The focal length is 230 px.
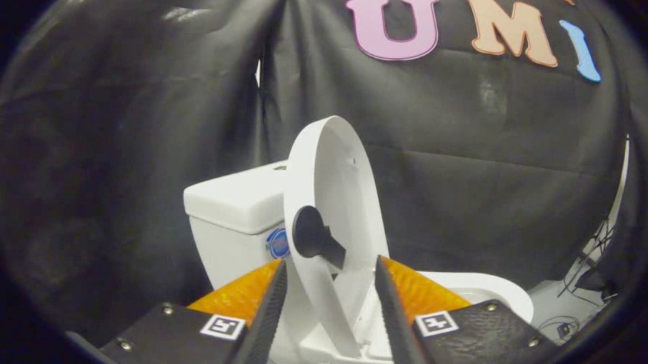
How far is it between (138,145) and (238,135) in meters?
0.28

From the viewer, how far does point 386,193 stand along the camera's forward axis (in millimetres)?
774

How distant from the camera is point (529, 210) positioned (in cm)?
56.0

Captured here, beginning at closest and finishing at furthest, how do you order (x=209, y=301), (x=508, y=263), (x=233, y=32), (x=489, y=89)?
(x=209, y=301)
(x=233, y=32)
(x=489, y=89)
(x=508, y=263)

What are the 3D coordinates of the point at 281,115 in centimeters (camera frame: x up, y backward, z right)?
(24.0, -70.2, -13.4)

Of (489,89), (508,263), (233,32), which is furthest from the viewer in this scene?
(508,263)

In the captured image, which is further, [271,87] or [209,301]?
[271,87]

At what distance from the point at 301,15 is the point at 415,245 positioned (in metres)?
1.10

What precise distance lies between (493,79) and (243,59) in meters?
0.78

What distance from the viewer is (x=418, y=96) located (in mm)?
667

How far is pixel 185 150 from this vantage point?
1.556 feet

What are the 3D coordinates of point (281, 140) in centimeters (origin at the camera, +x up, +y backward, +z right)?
(14.8, -71.2, -13.2)

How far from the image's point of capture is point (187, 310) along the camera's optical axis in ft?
0.23

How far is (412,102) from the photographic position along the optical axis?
0.68 meters

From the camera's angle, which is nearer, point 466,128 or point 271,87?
point 466,128

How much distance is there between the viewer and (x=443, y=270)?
2.398 ft

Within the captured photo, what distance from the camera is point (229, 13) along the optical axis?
0.47m

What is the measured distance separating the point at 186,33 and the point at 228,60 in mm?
158

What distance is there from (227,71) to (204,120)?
0.17 meters

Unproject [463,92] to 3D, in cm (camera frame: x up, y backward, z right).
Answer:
(32.5, -59.8, 44.1)

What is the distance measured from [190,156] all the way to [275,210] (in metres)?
0.37

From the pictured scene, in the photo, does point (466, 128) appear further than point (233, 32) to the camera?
Yes

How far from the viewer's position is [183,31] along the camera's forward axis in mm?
396
